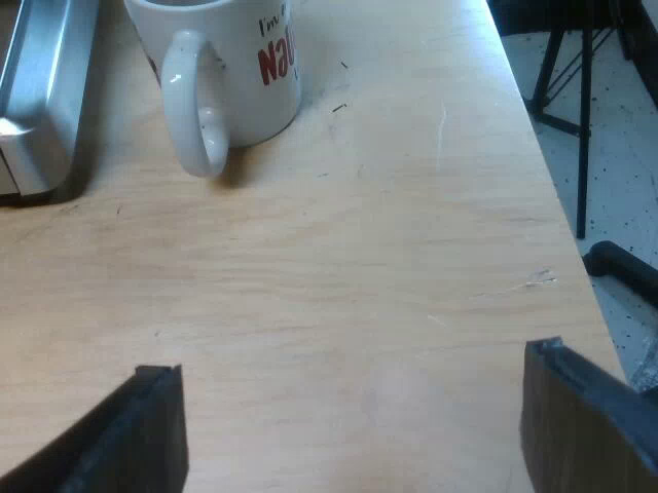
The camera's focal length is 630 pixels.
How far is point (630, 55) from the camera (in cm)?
147.9
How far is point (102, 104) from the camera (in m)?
0.394
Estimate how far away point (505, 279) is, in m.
0.315
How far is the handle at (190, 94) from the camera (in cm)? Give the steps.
Actual size: about 6.9 cm
Edges: (178, 32), (206, 176)
Apparent size = sqrt((206 - 178)^2 + (176 - 32)^2) = 147 px
Depth = focal length * actual size / apparent size = 630 * 6.9 / 147 = 29.6 cm
